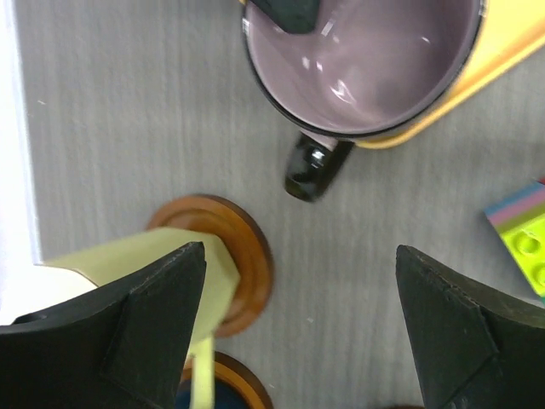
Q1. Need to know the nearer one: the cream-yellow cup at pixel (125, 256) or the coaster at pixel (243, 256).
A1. The cream-yellow cup

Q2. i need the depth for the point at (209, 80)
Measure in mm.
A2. About 257 millimetres

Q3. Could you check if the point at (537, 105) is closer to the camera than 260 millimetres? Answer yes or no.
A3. Yes

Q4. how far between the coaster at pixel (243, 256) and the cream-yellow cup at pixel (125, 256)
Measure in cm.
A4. About 9.0 centimetres

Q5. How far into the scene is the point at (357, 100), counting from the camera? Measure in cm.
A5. About 21.8 centimetres

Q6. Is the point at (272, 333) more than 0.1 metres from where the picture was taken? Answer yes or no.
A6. Yes

